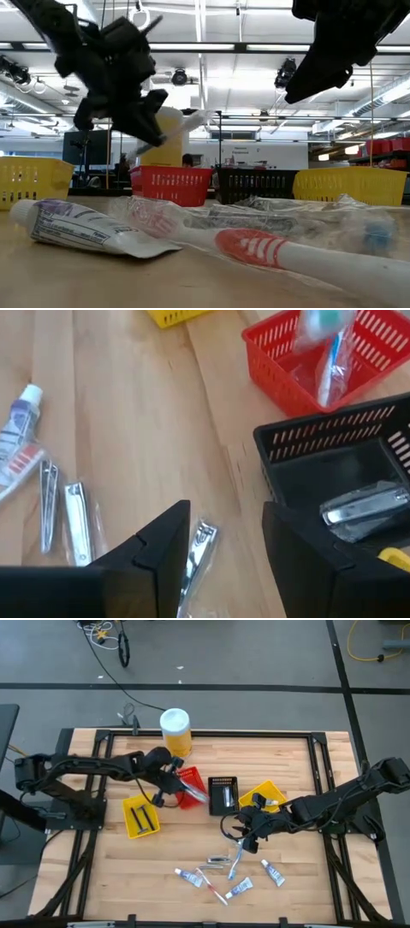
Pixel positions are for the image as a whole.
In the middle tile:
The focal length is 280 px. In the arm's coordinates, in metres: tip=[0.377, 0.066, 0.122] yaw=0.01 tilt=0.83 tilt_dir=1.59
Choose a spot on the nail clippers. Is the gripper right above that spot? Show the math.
Nail clippers: pixel (201, 546)
Going straight down, the gripper lands at: (220, 561)
Error right in the image: about -0.015 m
Error up in the image: about 0.009 m
Image right, in the arm's axes = (cos(yaw), sin(yaw)) = (cos(0.01), sin(0.01)) = (1.000, 0.010)
Image up, in the arm's axes = (-sin(yaw), cos(yaw)) = (-0.010, 1.000)
Move = error right * image right + error up * image up = -0.015 * (1.000, 0.010) + 0.009 * (-0.010, 1.000) = (-0.015, 0.009) m
Target = tip + move = (0.377, 0.066) + (-0.015, 0.009) = (0.362, 0.075) m
Distance to move = sqrt((-0.015)^2 + 0.009^2) = 0.017 m
Lined up (within 0.02 m)? 0.017 < 0.02, so yes
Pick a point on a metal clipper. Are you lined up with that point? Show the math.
Metal clipper: pixel (361, 509)
Going straight down, the gripper lands at: (220, 561)
Error right in the image: about 0.120 m
Error up in the image: about 0.041 m
Image right, in the arm's axes = (cos(yaw), sin(yaw)) = (cos(0.01), sin(0.01)) = (1.000, 0.010)
Image up, in the arm's axes = (-sin(yaw), cos(yaw)) = (-0.010, 1.000)
Move = error right * image right + error up * image up = 0.120 * (1.000, 0.010) + 0.041 * (-0.010, 1.000) = (0.120, 0.042) m
Target = tip + move = (0.377, 0.066) + (0.120, 0.042) = (0.497, 0.108) m
Distance to move = sqrt(0.120^2 + 0.042^2) = 0.127 m
Lined up (within 0.02 m)? 0.127 >= 0.02, so no
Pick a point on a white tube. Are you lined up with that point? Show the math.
White tube: pixel (12, 435)
Going straight down, the gripper lands at: (220, 561)
Error right in the image: about -0.193 m
Error up in the image: about 0.108 m
Image right, in the arm's axes = (cos(yaw), sin(yaw)) = (cos(0.01), sin(0.01)) = (1.000, 0.010)
Image up, in the arm's axes = (-sin(yaw), cos(yaw)) = (-0.010, 1.000)
Move = error right * image right + error up * image up = -0.193 * (1.000, 0.010) + 0.108 * (-0.010, 1.000) = (-0.194, 0.106) m
Target = tip + move = (0.377, 0.066) + (-0.194, 0.106) = (0.183, 0.172) m
Distance to move = sqrt((-0.194)^2 + 0.106^2) = 0.221 m
Lined up (within 0.02 m)? 0.221 >= 0.02, so no
